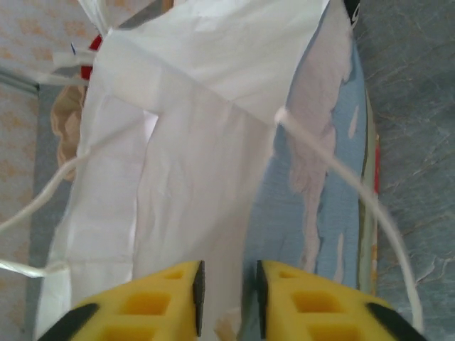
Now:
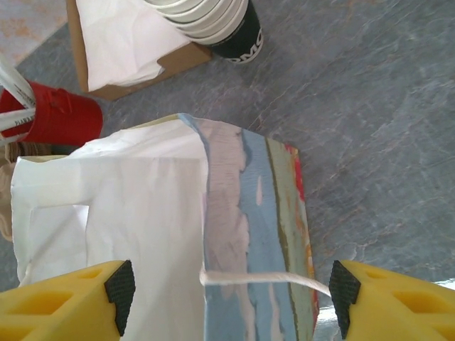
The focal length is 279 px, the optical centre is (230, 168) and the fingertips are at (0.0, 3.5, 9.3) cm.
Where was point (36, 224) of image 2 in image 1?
[106, 110]
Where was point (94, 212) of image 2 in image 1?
[161, 129]
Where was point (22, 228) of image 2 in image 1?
[93, 107]
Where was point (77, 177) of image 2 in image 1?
[155, 82]
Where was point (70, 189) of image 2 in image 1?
[145, 92]
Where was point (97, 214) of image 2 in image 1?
[162, 132]
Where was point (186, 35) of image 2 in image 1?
out of view
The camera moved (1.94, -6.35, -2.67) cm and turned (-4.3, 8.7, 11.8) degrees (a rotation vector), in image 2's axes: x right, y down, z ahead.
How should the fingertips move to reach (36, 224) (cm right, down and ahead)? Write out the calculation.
Same point in image 1: (106, 110)
Lens distortion: small
Without the rotation = (106, 110) rotated by (4.3, -8.7, -11.8) degrees = (36, 116)
Disparity in y = 116 − 224 = -108 px
Pixels from centre = 116 − 168 = -52 px
Depth = (focal length × move down − pixels from centre × move ahead) ÷ disparity = (279 × (-6.35) − (-52) × (-2.67)) ÷ (-108) = (-1771.65 − 138.84) ÷ (-108) = -1910.49 ÷ (-108) = 17.7 cm
Right of the camera ≈ -12.5 cm
Down from the camera ≈ 3.6 cm
Offset = (right, down, depth) − fingertips = (-12.5, 3.6, 17.7) − (0.0, 3.5, 9.3) = (-12.5, 0.1, 8.4) cm
Between the fingers? no
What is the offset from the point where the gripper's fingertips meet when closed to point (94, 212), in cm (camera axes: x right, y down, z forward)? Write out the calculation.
Same point in image 1: (161, 129)
Lens distortion: small
Without the rotation = (161, 129) rotated by (4.3, -8.7, -11.8) degrees = (104, 125)
Disparity in y = 125 − 212 = -87 px
Pixels from centre = 125 − 168 = -43 px
Depth = (focal length × move down − pixels from centre × move ahead) ÷ disparity = (279 × (-6.35) − (-43) × (-2.67)) ÷ (-87) = (-1771.65 − 114.81) ÷ (-87) = -1886.46 ÷ (-87) = 21.7 cm
Right of the camera = (x − centre x) × depth ÷ focal length = (94 − 230) × 21.7 ÷ 279 = -10.6 cm
Down from the camera = (y − centre y) × depth ÷ focal length = (212 − 168) × 21.7 ÷ 279 = 3.4 cm
Offset = (right, down, depth) − fingertips = (-10.6, 3.4, 21.7) − (0.0, 3.5, 9.3) = (-10.6, -0.1, 12.4) cm
Between the fingers? no
